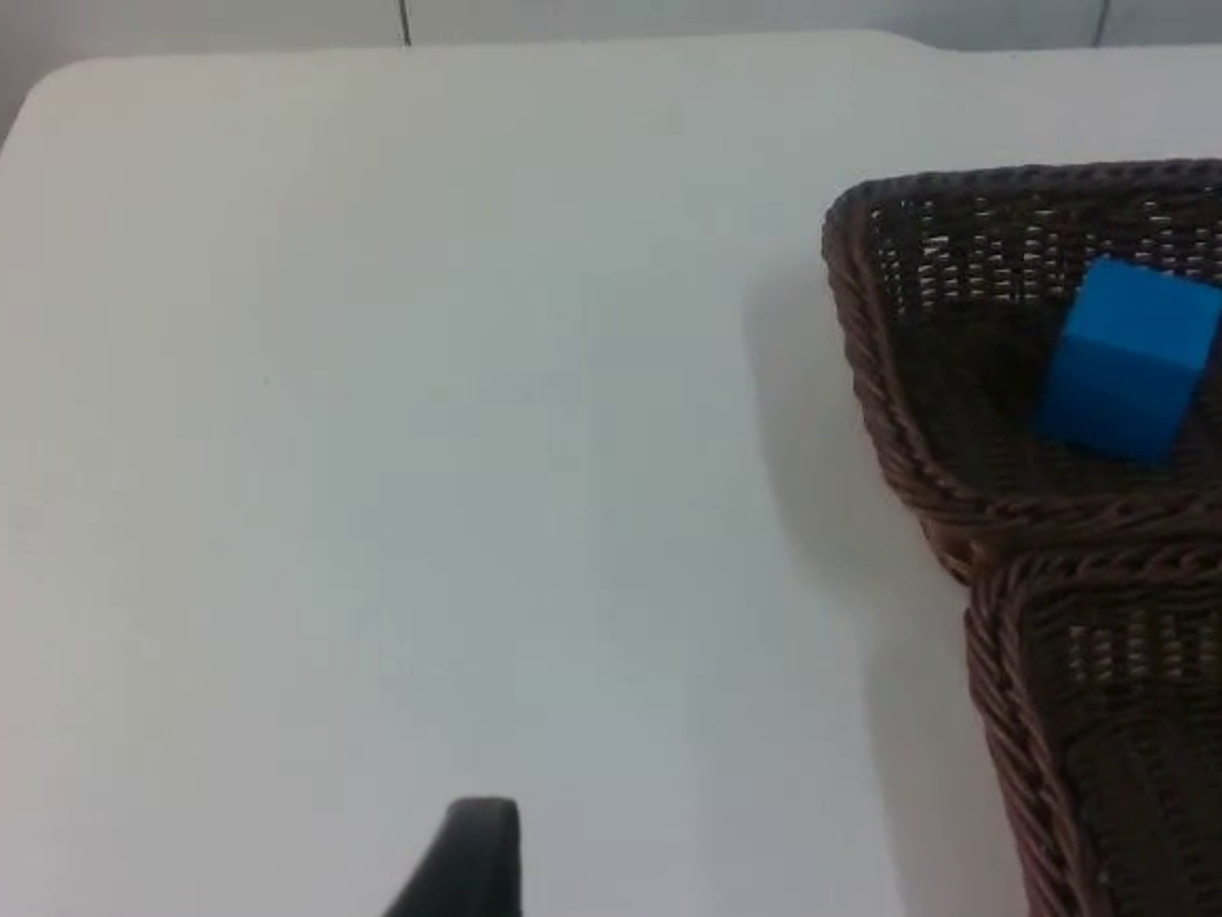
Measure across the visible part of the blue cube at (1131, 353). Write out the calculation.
Actual span ≈ 7.1 cm
Endpoints: (1098, 452), (1160, 268)
Apparent span = √((1160 - 1098)² + (452 - 268)²) = 194 px
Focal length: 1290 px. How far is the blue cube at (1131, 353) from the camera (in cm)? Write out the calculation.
Depth = focal length · actual span / apparent span = 1290 · 7.1 / 194 = 47.2 cm
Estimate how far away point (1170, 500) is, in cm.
41.8
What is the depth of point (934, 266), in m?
0.544
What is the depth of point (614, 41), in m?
0.742
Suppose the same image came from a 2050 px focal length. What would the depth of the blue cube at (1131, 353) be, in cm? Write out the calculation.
Depth = focal length · actual span / apparent span = 2050 · 7.1 / 194 = 75.0 cm
